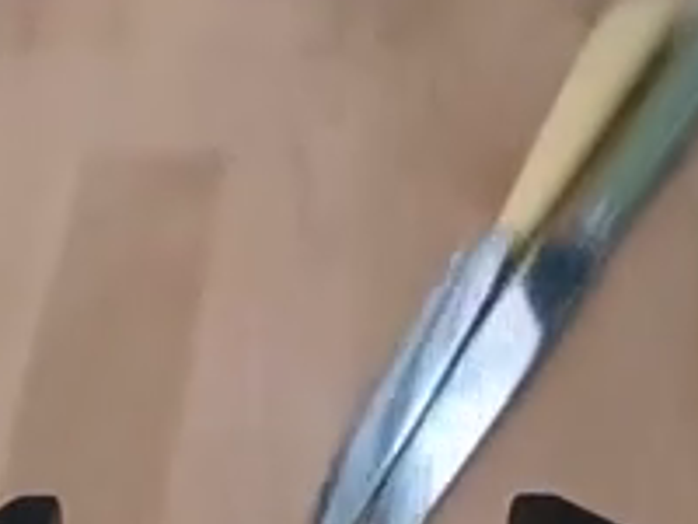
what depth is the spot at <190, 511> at 29.2 centimetres
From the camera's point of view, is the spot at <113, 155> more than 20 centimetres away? Yes
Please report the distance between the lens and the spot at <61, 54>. 41.6 centimetres
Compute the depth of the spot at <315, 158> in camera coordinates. 37.0 centimetres
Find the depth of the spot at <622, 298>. 32.5 centimetres
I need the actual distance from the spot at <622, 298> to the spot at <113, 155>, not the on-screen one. 17.0 centimetres
